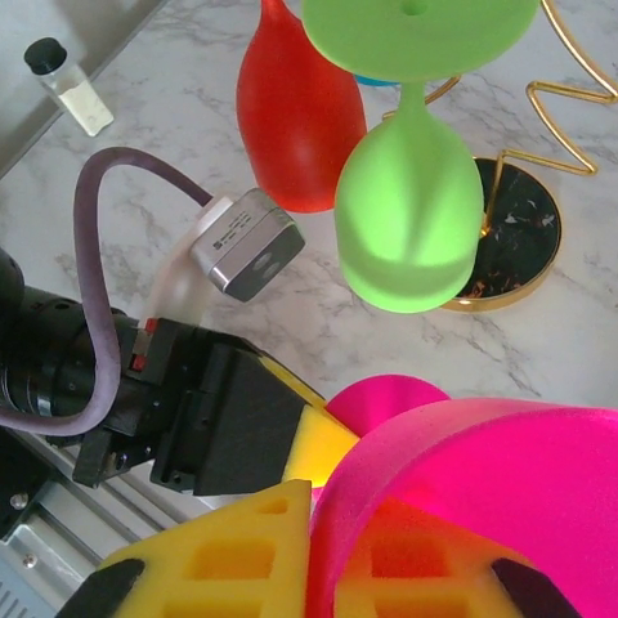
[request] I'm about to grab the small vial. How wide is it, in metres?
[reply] 0.044 m
